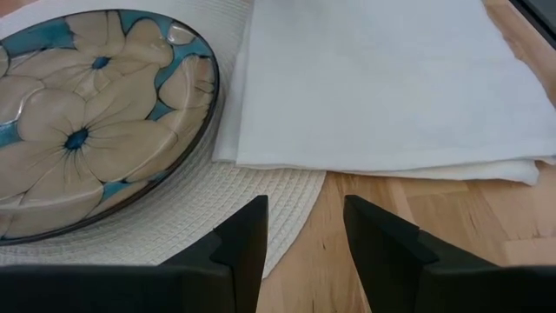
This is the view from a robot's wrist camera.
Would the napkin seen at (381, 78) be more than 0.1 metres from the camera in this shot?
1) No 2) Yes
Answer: 2
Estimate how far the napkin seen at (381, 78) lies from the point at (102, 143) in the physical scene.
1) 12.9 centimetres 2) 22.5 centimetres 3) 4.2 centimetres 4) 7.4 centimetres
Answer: 2
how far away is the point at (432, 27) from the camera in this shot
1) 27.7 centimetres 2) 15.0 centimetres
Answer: 1
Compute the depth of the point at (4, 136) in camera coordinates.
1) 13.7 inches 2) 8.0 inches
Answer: 2
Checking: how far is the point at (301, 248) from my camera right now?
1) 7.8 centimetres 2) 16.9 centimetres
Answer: 2
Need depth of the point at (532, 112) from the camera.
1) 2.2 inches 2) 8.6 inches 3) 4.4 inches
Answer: 2
